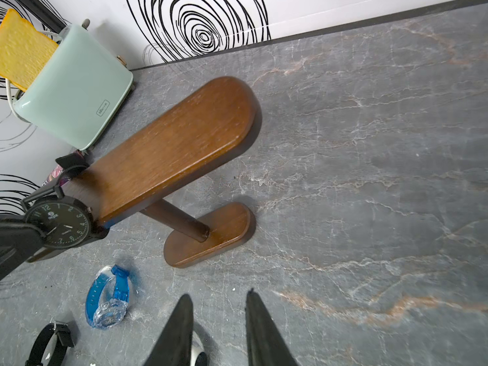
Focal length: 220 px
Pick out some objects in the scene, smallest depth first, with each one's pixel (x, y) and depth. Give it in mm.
1. wooden watch stand: [215, 124]; 127 mm
2. blue wristwatch: [117, 310]; 289 mm
3. light green toaster: [80, 89]; 487 mm

